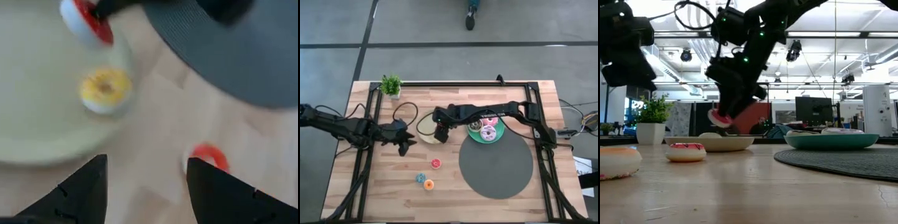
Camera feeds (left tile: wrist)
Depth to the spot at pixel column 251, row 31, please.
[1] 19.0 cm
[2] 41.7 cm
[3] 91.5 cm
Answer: [2] 41.7 cm
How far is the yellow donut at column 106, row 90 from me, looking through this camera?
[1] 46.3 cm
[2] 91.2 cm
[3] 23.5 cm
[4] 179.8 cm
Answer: [3] 23.5 cm
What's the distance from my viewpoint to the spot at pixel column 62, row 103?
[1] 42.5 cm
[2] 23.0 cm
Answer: [2] 23.0 cm
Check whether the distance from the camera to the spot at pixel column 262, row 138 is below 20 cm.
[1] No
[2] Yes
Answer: [1] No
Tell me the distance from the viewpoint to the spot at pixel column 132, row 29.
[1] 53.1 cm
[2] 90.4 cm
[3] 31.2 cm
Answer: [3] 31.2 cm
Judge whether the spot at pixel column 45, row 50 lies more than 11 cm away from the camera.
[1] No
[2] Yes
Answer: [2] Yes
